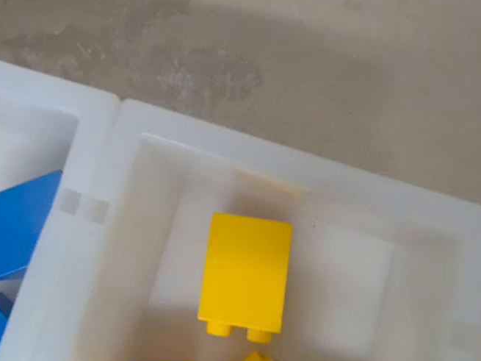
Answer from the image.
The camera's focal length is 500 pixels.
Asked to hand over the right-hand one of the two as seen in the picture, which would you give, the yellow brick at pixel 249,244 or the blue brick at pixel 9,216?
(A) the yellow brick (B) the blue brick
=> A
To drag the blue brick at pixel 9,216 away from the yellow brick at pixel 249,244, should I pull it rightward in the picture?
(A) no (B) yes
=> A
